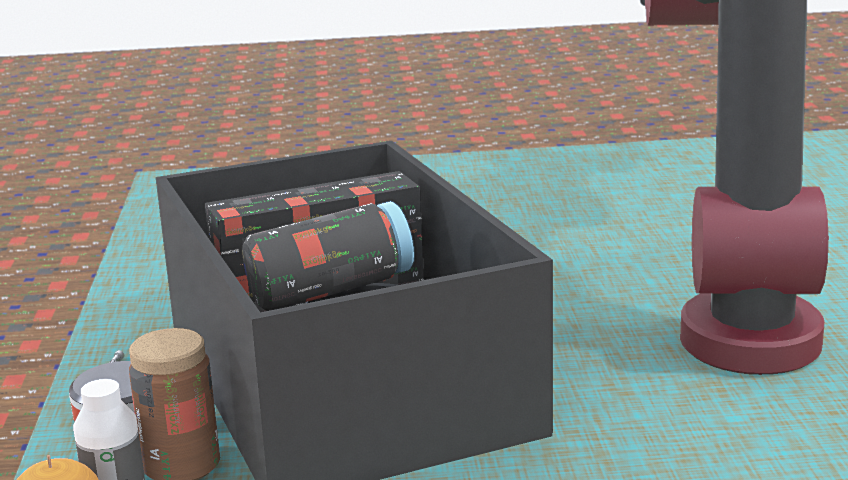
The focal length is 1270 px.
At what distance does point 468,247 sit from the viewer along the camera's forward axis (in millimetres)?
1212

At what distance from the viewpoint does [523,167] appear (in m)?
1.821

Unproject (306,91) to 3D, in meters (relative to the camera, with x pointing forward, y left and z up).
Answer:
(4.751, 0.439, 0.555)

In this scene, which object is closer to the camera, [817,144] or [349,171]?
[349,171]

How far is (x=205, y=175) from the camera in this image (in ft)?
4.316

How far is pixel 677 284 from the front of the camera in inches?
56.01

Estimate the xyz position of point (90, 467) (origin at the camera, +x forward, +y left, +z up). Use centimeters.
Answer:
(102.5, 26.9, -18.4)

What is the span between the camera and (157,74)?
507.7 centimetres

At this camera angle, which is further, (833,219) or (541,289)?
(833,219)

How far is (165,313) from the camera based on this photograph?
4.595 feet

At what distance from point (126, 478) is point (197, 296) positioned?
21.3 centimetres

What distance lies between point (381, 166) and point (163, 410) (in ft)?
1.452

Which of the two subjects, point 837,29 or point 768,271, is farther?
point 837,29

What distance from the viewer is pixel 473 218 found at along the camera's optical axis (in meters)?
1.188

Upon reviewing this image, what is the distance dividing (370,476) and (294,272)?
0.186m

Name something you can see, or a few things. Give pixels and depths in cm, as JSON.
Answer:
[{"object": "jar", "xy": [327, 255], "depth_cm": 110.7}]

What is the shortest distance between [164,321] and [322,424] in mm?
406

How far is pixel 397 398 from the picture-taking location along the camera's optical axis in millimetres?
1052
